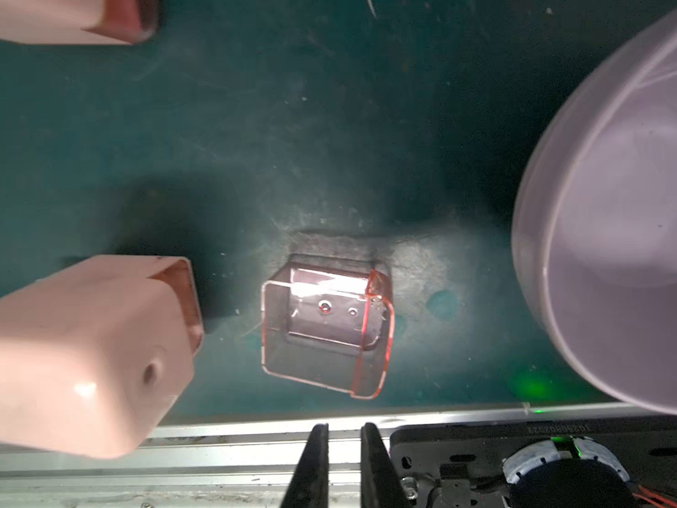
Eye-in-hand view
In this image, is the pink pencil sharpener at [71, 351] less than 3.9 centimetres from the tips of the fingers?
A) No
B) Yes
A
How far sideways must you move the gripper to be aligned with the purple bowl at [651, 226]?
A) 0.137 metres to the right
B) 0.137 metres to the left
A
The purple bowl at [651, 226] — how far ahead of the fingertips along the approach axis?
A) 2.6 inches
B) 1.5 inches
A
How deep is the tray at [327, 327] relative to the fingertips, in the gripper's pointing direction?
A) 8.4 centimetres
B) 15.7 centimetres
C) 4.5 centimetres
A
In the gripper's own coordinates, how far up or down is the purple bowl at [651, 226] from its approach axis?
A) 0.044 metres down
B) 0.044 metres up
B
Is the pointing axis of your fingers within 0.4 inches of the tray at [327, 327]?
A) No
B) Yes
A
